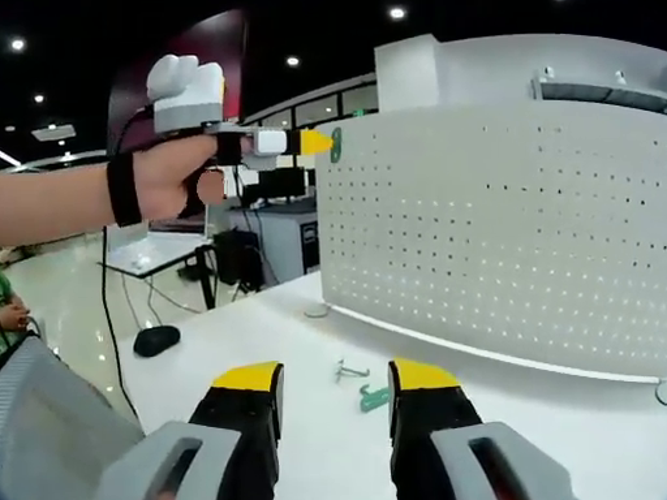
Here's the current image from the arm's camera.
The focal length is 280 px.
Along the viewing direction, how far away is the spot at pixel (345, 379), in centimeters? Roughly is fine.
About 36 centimeters from the camera.

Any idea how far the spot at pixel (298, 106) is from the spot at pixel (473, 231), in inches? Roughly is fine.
Just about 191 inches.

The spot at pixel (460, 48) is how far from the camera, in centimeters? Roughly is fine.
209 centimeters, roughly.

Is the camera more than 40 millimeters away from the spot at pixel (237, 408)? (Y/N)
Y

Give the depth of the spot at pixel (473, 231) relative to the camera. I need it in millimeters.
Close to 344 millimeters.

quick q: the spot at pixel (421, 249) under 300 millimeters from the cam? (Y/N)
N

